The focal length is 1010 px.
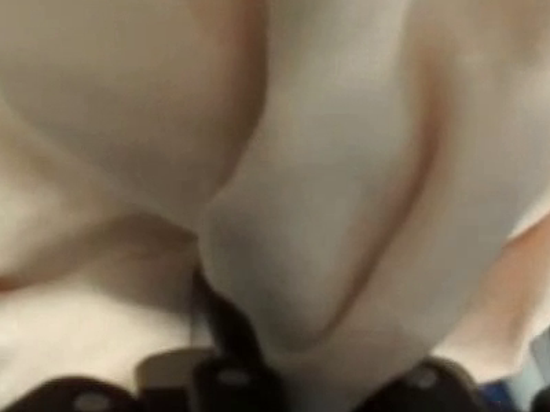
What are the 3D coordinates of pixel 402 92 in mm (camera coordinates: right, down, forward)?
(15, -14, 125)

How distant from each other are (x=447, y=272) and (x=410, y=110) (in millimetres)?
20

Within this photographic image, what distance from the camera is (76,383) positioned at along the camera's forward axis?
12.1 centimetres

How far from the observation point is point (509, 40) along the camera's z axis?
12.2 cm

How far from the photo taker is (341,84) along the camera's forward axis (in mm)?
123

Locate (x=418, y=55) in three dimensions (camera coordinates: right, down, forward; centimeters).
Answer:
(1.7, -1.8, 12.5)

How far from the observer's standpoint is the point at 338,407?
0.441 feet

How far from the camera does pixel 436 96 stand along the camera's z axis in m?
0.12

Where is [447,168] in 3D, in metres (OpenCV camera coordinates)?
(0.020, -0.004, 0.125)

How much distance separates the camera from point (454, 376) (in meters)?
0.14

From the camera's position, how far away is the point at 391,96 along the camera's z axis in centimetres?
12.5

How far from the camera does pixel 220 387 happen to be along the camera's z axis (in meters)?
0.12

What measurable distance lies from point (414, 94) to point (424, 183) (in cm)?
1.1

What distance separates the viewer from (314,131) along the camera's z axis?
125 millimetres
